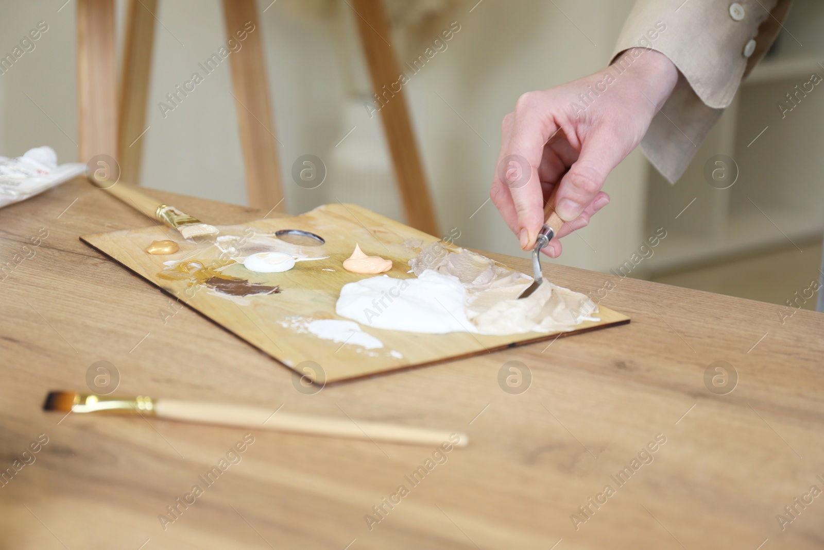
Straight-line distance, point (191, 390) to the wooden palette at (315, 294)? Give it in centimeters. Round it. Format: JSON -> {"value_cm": 14}
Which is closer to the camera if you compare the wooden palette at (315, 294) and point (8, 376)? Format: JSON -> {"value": "point (8, 376)"}
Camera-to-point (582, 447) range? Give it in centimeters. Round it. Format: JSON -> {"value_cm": 54}
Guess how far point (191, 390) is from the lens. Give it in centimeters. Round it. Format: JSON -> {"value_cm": 58}
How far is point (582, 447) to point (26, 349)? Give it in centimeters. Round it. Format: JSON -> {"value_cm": 33}
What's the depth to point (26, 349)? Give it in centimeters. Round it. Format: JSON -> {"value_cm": 61}
